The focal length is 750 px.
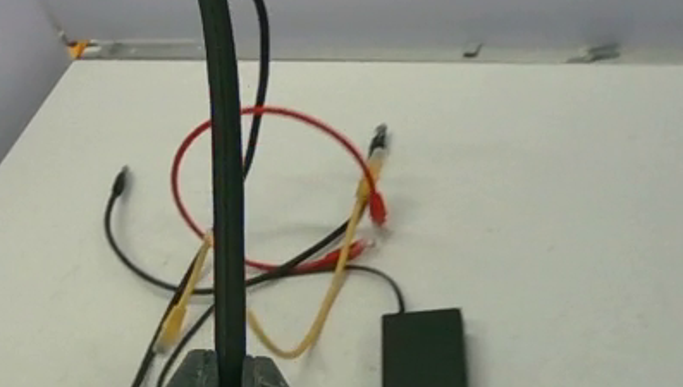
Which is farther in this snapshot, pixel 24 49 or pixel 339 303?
pixel 24 49

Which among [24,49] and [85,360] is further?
[24,49]

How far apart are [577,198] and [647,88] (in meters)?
0.14

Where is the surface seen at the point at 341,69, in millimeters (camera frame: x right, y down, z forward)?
(-3, -130, 822)

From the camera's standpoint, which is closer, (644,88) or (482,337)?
(482,337)

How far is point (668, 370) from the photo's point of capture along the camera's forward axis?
1.695ft

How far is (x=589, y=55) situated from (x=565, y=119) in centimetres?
9.4

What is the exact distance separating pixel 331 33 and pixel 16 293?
43.8 centimetres

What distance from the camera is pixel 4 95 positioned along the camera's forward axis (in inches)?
35.67

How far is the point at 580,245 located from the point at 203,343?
0.31 m

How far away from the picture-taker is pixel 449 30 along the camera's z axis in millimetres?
801

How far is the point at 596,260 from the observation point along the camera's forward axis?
589 millimetres

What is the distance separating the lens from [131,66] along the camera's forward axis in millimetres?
924

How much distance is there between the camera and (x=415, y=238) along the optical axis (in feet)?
2.10

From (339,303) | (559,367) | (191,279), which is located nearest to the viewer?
(559,367)

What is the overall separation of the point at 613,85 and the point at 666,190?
0.433ft

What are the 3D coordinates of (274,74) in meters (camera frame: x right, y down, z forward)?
(-0.077, -0.129, 0.843)

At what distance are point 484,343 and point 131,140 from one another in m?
0.46

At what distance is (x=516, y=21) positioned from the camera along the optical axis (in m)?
0.77

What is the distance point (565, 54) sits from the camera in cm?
76.5

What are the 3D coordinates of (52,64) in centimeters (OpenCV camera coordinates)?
(-38.7, -17.3, 98.1)

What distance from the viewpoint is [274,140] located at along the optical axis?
0.77 m

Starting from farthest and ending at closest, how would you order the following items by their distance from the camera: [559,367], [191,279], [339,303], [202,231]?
[202,231] → [191,279] → [339,303] → [559,367]
